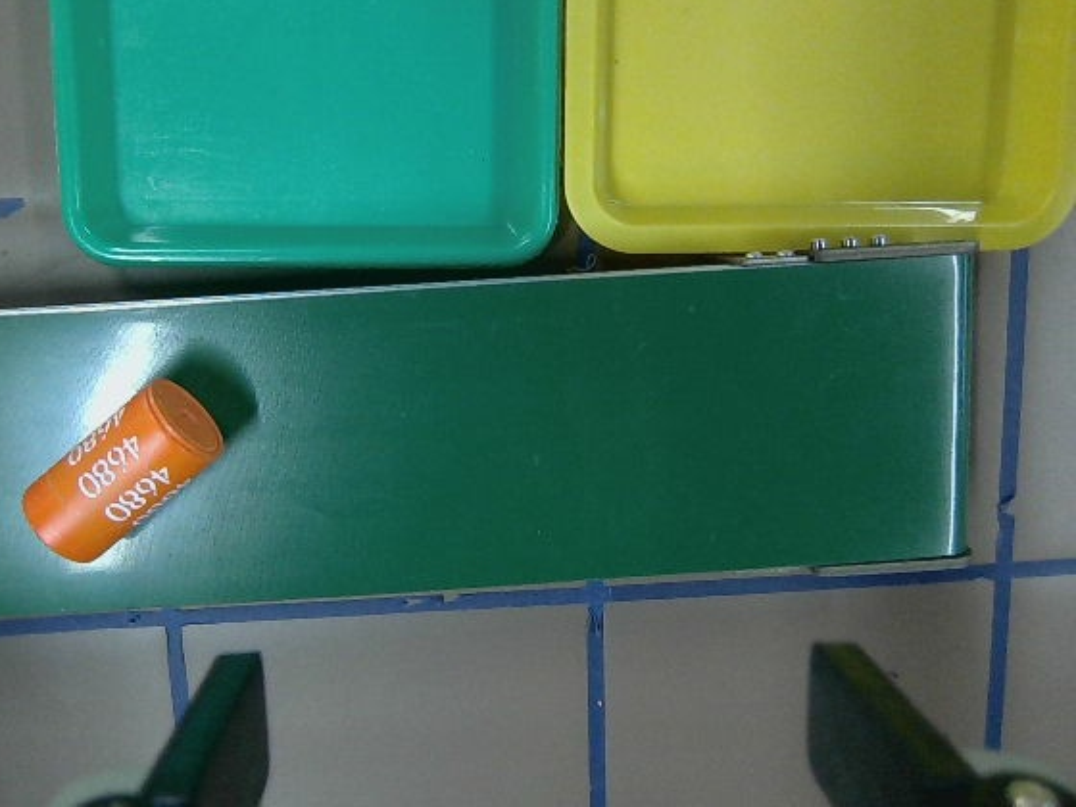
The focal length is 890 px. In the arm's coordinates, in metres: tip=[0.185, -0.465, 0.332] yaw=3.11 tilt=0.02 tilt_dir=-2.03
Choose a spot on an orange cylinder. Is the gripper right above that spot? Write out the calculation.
Orange cylinder: pixel (160, 440)
Where the gripper would land: (488, 413)
Error right in the image ≈ -0.148 m
Error up in the image ≈ -0.006 m
Image right, in the arm's axes = (cos(yaw), sin(yaw)) = (cos(3.11), sin(3.11)) = (-1.000, 0.032)
Image up, in the arm's axes = (-sin(yaw), cos(yaw)) = (-0.032, -1.000)
Move = error right * image right + error up * image up = -0.148 * (-1.000, 0.032) + (-0.006) * (-0.032, -1.000) = (0.148, 0.001) m
New position = tip + move = (0.185, -0.465) + (0.148, 0.001) = (0.333, -0.464) m
Distance to move = sqrt(0.148^2 + 0.001^2) = 0.148 m
Lined up (within 0.02 m)? 0.148 >= 0.02, so no
